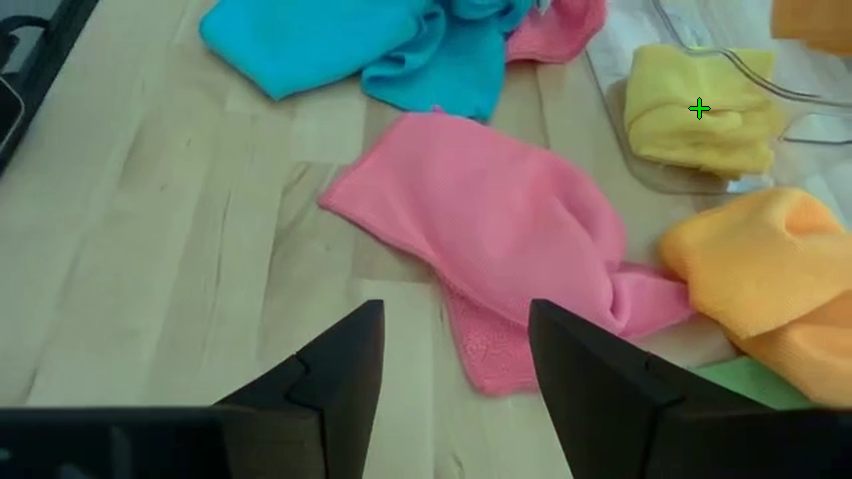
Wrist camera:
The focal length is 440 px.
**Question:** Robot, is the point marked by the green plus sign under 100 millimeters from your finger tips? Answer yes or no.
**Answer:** no

